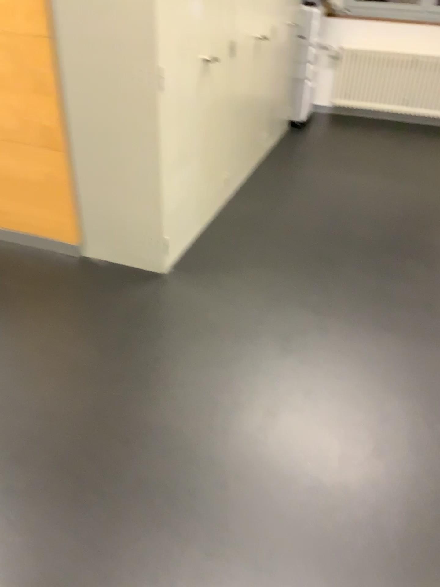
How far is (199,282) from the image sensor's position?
2.54 metres

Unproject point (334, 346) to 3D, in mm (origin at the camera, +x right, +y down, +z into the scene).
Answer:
(508, 260, 2158)

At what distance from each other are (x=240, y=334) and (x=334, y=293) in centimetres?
62

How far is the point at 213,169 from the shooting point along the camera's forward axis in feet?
9.18

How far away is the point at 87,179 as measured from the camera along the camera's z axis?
2.45 metres

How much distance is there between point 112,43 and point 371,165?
2790 millimetres

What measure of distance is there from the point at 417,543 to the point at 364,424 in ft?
1.47

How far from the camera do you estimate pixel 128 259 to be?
2.62m

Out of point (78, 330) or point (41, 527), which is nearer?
point (41, 527)

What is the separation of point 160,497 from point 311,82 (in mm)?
4431

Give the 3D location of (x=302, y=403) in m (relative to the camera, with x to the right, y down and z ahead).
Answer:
(0.32, 0.44, 1.86)

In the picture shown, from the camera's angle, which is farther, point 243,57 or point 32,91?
point 243,57

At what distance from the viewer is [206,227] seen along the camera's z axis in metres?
3.02

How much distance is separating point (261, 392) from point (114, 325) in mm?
745

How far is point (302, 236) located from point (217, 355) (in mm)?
1253

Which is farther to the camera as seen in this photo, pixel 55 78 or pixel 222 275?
pixel 222 275

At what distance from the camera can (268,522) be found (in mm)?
1451

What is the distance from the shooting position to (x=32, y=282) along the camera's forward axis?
250 centimetres

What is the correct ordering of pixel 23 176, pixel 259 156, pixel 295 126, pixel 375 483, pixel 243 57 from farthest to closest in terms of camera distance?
pixel 295 126, pixel 259 156, pixel 243 57, pixel 23 176, pixel 375 483

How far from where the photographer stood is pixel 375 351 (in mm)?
2143

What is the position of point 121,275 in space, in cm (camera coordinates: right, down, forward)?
(-51, -6, 257)

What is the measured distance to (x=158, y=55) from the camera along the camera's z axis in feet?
6.53

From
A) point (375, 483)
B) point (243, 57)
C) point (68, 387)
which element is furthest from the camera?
point (243, 57)
